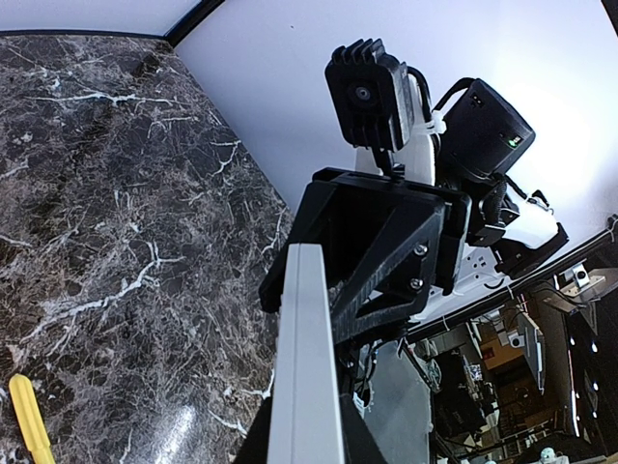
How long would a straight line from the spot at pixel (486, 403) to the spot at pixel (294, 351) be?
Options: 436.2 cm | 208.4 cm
436.2 cm
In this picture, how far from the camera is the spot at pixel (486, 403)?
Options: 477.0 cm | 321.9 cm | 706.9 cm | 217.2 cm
321.9 cm
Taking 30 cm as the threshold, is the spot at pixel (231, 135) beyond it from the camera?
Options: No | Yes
Yes
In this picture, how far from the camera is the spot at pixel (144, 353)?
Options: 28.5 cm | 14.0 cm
28.5 cm
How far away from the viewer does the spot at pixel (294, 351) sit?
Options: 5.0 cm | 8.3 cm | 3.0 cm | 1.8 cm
8.3 cm
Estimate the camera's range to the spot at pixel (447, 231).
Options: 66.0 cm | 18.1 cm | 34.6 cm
18.1 cm
